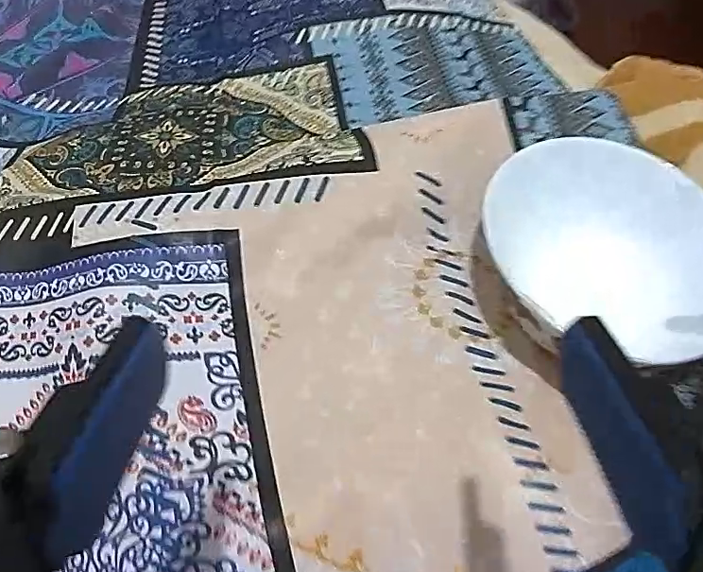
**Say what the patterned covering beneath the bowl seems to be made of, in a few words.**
Fabric

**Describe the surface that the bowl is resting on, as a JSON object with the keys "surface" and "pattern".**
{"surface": "cloth covering", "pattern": "patchwork"}

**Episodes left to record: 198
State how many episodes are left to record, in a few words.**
198 episodes

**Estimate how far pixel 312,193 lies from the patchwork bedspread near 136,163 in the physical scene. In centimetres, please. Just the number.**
12.5

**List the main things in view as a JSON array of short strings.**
["white bowl", "patchwork-patterned fabric", "two gripper fingers", "orange and cream fabric"]

